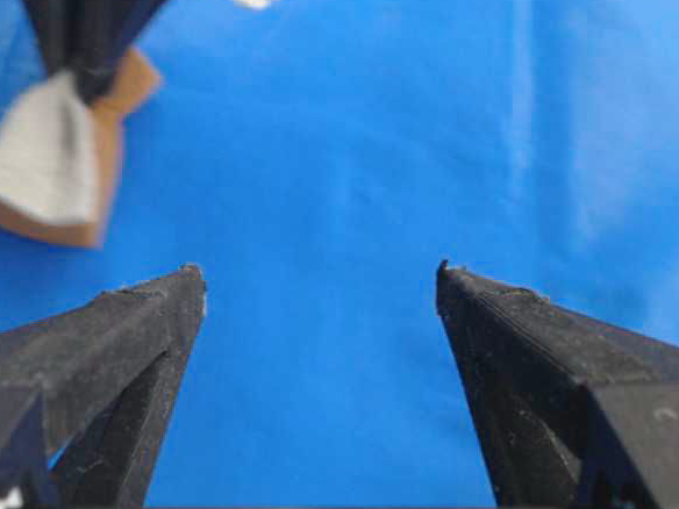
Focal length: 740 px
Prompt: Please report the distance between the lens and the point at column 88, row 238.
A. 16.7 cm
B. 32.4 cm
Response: B

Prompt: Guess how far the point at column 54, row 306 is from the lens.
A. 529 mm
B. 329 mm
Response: B

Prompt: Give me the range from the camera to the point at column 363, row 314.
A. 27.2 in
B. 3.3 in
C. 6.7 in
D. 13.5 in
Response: D

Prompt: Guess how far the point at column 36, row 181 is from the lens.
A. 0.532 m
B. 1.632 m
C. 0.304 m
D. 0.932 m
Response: C

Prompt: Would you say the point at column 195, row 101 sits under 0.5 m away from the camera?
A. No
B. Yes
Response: B

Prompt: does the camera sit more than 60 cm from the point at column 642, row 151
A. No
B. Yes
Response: A

